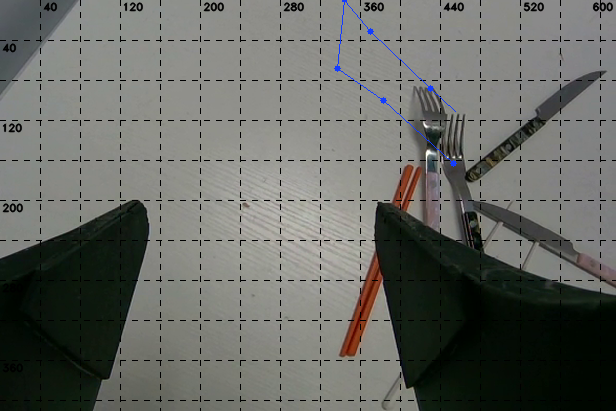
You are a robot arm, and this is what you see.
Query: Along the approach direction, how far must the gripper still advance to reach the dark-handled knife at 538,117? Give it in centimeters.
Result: 23.8 cm
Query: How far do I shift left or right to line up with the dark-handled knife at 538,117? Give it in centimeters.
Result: right 28.9 cm
